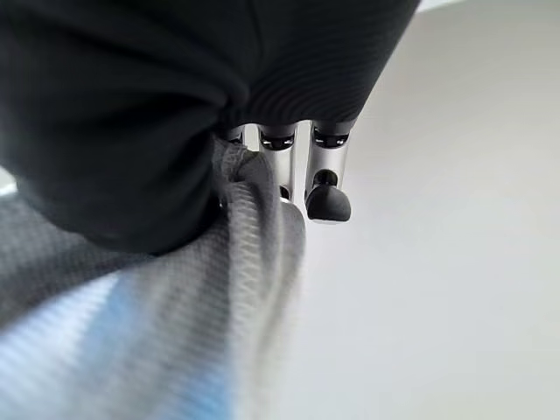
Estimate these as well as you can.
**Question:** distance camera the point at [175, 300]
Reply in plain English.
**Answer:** From the viewpoint of this photo, the point at [175, 300] is 7.8 cm away.

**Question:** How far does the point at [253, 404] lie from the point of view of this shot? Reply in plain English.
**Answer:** The distance between the lens and the point at [253, 404] is 7.1 cm.

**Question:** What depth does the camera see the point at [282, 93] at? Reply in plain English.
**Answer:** In this image, the depth of the point at [282, 93] is roughly 7.3 cm.

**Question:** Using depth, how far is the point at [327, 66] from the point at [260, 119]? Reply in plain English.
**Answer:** Measured in 3D, the distance from the point at [327, 66] to the point at [260, 119] is 2.6 cm.

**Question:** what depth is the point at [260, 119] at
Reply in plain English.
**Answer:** From the look of it, the point at [260, 119] is 8.6 cm from the camera.

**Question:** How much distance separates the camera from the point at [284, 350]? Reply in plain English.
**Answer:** From the lens, the point at [284, 350] is about 8.4 cm away.

